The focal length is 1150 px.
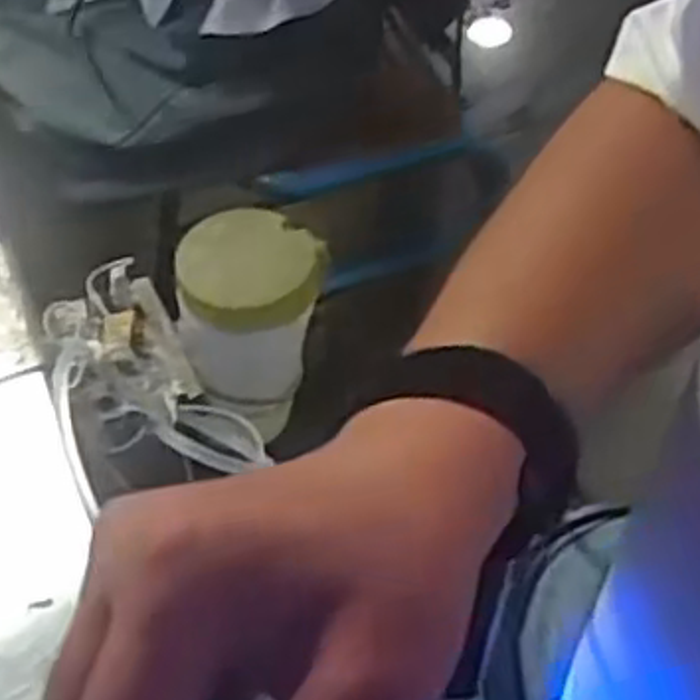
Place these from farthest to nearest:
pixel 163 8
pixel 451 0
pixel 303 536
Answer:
pixel 451 0
pixel 163 8
pixel 303 536

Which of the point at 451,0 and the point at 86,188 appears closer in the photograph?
the point at 86,188

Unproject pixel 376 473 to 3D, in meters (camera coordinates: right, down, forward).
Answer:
(0.006, 0.030, 0.289)

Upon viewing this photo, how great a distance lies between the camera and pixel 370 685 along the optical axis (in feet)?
0.813

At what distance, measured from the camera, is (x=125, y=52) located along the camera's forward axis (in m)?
0.820

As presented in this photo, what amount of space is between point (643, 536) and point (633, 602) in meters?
0.021

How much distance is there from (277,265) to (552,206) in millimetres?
231

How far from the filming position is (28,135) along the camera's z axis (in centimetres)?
83.5

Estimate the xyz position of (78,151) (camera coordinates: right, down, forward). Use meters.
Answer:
(-0.204, -0.149, 0.849)

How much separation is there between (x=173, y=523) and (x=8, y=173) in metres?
0.639

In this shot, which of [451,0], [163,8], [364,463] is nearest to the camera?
[364,463]

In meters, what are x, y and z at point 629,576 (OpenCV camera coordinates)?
(0.090, 0.073, 0.387)

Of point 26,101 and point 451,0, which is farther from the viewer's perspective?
point 451,0

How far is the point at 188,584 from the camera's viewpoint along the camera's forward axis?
0.247 metres

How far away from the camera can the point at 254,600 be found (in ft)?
0.828

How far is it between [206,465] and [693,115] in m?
0.260

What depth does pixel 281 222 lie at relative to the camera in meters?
0.620

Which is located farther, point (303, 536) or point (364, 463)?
point (364, 463)

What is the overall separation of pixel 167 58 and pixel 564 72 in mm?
872

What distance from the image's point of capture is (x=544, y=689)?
0.520 meters

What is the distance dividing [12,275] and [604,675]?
333mm

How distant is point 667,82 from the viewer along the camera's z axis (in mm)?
398

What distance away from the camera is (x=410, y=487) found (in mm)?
290
